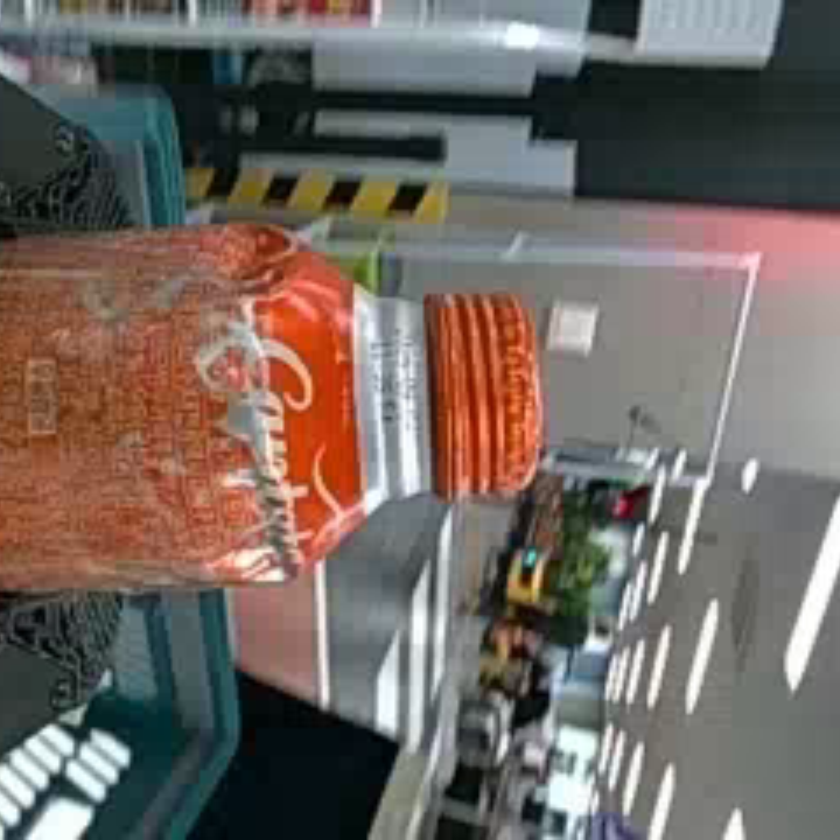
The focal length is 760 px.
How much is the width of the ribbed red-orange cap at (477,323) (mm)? roughly 19 mm
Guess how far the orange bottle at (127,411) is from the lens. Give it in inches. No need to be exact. I'd estimate 5 in.
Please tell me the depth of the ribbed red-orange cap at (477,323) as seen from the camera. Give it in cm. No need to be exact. Around 13 cm.
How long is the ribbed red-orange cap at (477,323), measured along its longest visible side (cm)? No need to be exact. Somewhere around 4 cm.
